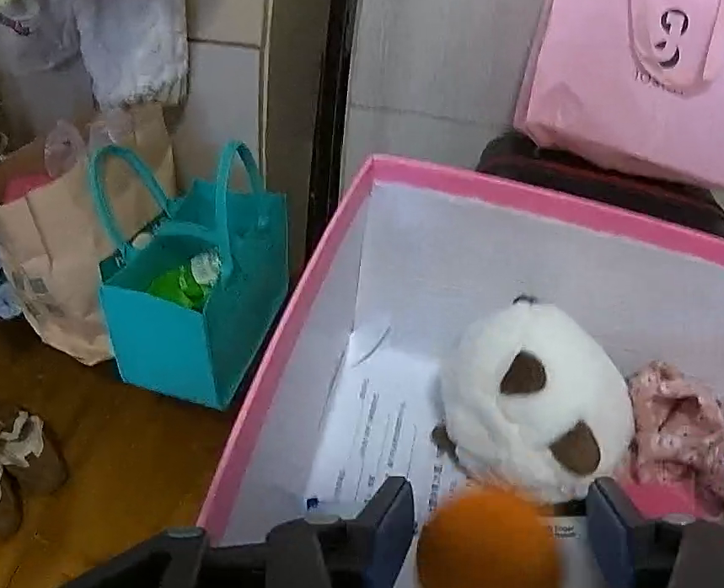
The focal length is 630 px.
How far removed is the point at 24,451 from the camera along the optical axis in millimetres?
949

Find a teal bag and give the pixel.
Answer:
(192, 297)

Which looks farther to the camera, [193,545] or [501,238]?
[501,238]

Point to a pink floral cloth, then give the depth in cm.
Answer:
(681, 424), 22.3 cm

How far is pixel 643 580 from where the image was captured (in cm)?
9.2

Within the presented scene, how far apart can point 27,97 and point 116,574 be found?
1296 millimetres

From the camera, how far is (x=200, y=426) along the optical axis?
1080 millimetres

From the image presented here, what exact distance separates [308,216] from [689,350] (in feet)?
2.998

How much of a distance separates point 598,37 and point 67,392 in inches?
41.92

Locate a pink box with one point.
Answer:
(571, 205)

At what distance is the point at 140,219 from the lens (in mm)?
926

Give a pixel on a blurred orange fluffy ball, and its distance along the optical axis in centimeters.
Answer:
[491,567], 12.3 centimeters

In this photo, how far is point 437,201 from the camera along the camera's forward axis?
253mm

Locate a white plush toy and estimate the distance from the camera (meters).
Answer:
(538, 407), 0.219 meters

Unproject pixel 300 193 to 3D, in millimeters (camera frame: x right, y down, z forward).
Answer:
(-123, -195, 1220)

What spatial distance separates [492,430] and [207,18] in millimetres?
945

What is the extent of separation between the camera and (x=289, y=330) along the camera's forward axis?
18.0cm

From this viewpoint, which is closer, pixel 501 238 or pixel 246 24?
pixel 501 238

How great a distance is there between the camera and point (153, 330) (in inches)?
31.35

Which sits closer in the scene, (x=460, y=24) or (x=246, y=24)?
(x=460, y=24)

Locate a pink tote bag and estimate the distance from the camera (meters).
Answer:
(656, 70), 0.665 meters

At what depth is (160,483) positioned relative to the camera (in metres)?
0.990

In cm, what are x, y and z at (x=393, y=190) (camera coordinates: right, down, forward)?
(1.2, -4.2, 25.5)
